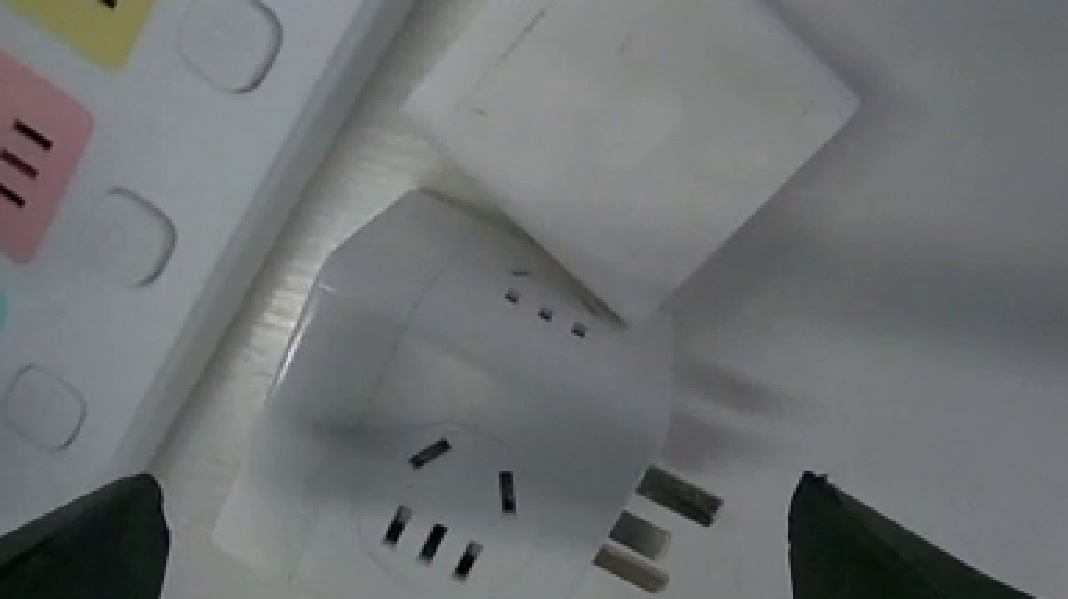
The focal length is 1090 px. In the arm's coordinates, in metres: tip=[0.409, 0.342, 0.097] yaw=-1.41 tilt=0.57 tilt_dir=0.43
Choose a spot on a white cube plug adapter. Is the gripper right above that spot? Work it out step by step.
White cube plug adapter: at (628, 98)
Where the gripper would land: (501, 443)
Error right in the picture ≈ 0.015 m
Error up in the picture ≈ 0.049 m
Picture right, in the arm's axes = (cos(yaw), sin(yaw)) = (cos(-1.41), sin(-1.41)) = (0.160, -0.987)
Picture up, in the arm's axes = (-sin(yaw), cos(yaw)) = (0.987, 0.160)
Move = error right × picture right + error up × picture up = 0.015 × (0.160, -0.987) + 0.049 × (0.987, 0.160) = (0.051, -0.007) m
Goal = tip + move = (0.409, 0.342) + (0.051, -0.007) = (0.460, 0.335) m
Length of the move = √(0.051² + (-0.007)²) = 0.051 m
Lined up (within 0.02 m)? 0.051 ≥ 0.02, so no
